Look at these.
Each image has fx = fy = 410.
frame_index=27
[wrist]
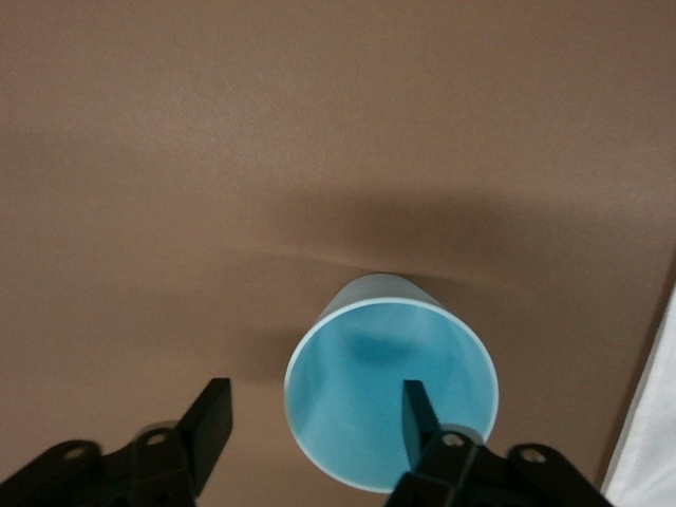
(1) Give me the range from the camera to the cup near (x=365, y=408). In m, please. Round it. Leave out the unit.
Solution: 0.19
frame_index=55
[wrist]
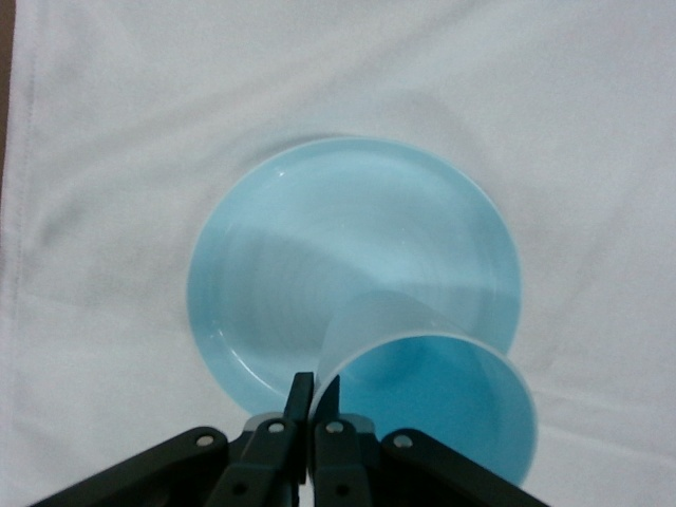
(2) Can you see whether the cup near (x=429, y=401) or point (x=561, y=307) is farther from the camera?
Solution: point (x=561, y=307)
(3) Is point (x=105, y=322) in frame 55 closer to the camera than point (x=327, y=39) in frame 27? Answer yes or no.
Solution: No
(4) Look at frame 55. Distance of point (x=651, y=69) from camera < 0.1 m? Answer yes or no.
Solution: No
